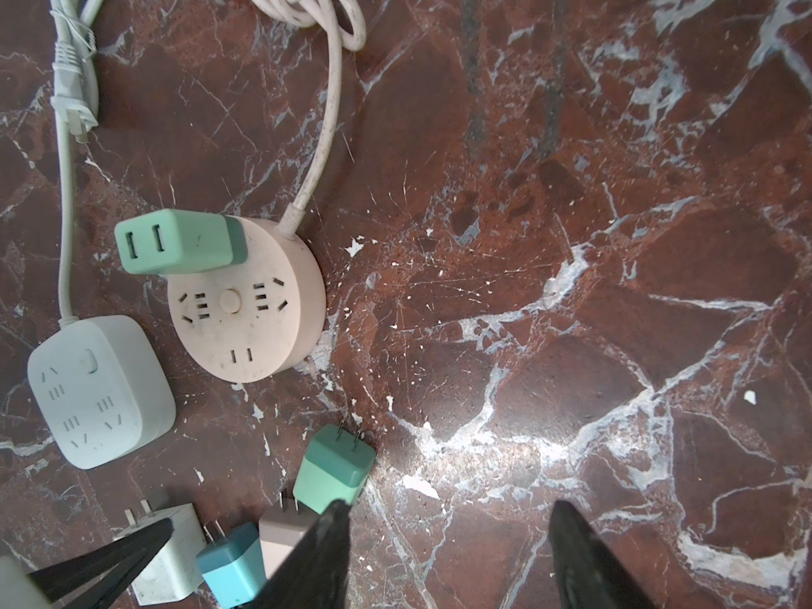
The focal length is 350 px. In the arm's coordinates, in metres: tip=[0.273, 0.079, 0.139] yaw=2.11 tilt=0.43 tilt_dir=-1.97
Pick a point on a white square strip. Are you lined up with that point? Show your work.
White square strip: at (98, 389)
Going straight down, the gripper lands at: (496, 372)
Offset right in the image ≈ -0.290 m
Offset up in the image ≈ -0.022 m
Image right, in the arm's axes = (cos(yaw), sin(yaw)) = (cos(2.11), sin(2.11)) = (-0.513, 0.858)
Image up, in the arm's axes = (-sin(yaw), cos(yaw)) = (-0.858, -0.513)
Move = offset right * image right + offset up * image up = -0.290 * (-0.513, 0.858) + (-0.022) * (-0.858, -0.513) = (0.168, -0.238) m
Goal = tip + move = (0.273, 0.079) + (0.168, -0.238) = (0.441, -0.159) m
Length of the move = sqrt(0.168^2 + (-0.238)^2) = 0.291 m
Lined up (within 0.02 m)? 0.291 >= 0.02, so no
